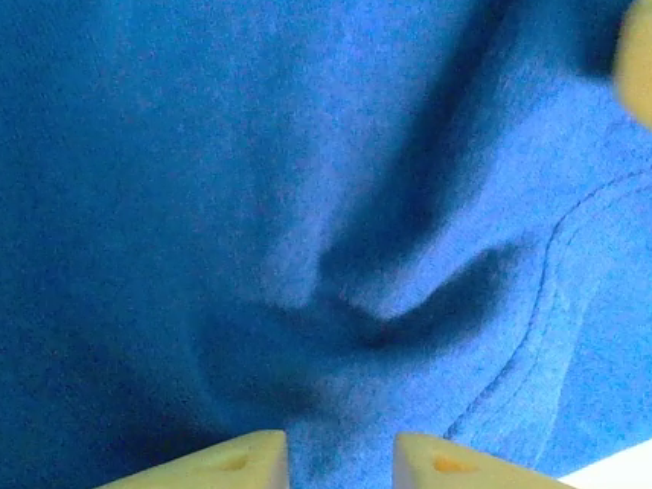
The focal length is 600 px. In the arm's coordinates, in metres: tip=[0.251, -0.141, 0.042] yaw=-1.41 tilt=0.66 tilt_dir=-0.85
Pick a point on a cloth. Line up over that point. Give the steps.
Cloth: pixel (218, 160)
Where the gripper would land: (280, 416)
Gap right in the picture ≈ -0.009 m
Gap up in the picture ≈ 0.047 m
Picture right, in the arm's axes = (cos(yaw), sin(yaw)) = (cos(-1.41), sin(-1.41)) = (0.160, -0.987)
Picture up, in the arm's axes = (-sin(yaw), cos(yaw)) = (0.987, 0.160)
Move = gap right × picture right + gap up × picture up = -0.009 × (0.160, -0.987) + 0.047 × (0.987, 0.160) = (0.045, 0.016) m
Target = tip + move = (0.251, -0.141) + (0.045, 0.016) = (0.296, -0.125) m
Distance to move = √(0.045² + 0.016²) = 0.048 m
Lined up before moving (within 0.02 m)? 0.048 ≥ 0.02, so no
